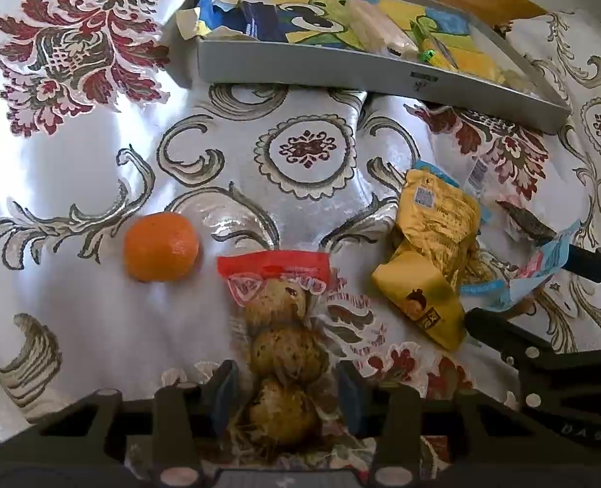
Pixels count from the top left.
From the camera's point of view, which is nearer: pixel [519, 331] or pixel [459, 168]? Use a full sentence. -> In the depth comparison of pixel [519, 331] and pixel [459, 168], the closer one is pixel [519, 331].
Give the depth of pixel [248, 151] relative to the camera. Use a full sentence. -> Pixel [248, 151] is at a depth of 0.223 m.
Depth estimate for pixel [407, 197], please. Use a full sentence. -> Pixel [407, 197] sits 0.226 m from the camera.
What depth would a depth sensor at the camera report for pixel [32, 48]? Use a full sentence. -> In camera coordinates, pixel [32, 48] has a depth of 0.180 m.
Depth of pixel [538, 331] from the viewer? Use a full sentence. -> Pixel [538, 331] has a depth from the camera of 0.199 m.
